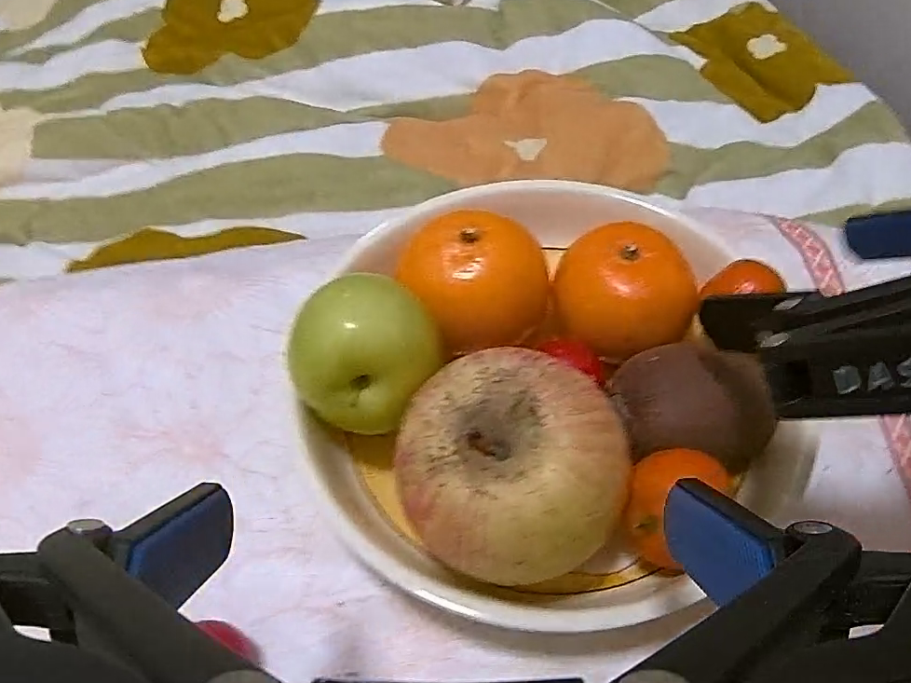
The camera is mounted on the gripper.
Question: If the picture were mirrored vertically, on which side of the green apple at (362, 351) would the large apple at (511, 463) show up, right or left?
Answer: Right.

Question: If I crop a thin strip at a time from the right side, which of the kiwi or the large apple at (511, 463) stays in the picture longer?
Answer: The large apple.

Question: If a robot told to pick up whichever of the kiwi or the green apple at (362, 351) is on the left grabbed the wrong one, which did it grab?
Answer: The kiwi.

